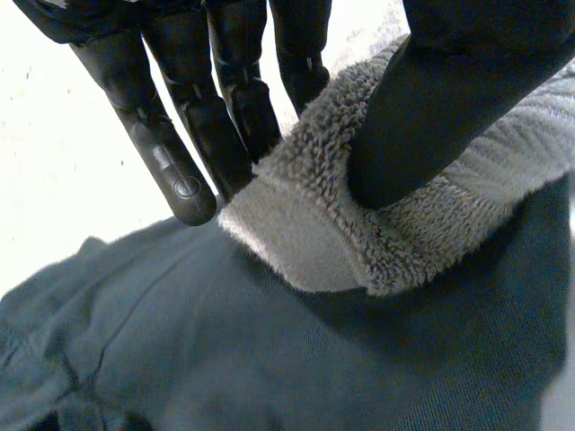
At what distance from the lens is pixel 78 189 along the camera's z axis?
540 millimetres

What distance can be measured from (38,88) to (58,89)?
0.025 m

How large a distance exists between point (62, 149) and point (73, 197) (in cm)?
7.4

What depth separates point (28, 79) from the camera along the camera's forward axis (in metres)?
0.490

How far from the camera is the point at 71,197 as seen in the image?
0.537 m

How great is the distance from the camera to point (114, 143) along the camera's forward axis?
21.72 inches

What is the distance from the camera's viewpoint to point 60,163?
52.3cm

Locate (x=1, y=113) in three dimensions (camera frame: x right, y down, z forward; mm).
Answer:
(-396, -145, 483)

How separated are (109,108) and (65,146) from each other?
0.087 meters

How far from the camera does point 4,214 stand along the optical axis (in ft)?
1.649

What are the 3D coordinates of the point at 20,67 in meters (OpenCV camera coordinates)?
(-0.371, -0.209, 0.484)

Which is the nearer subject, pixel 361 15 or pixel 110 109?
pixel 361 15

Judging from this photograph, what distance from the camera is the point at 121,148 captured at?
0.558m

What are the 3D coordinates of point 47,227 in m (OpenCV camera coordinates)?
(-0.365, 0.014, 0.529)

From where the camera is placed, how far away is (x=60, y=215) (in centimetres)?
53.4

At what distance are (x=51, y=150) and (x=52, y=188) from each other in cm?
5.6

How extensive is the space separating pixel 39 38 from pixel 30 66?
0.042 m

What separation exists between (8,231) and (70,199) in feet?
0.300

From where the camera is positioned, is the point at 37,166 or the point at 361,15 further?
the point at 37,166

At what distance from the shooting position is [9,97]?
0.484 m
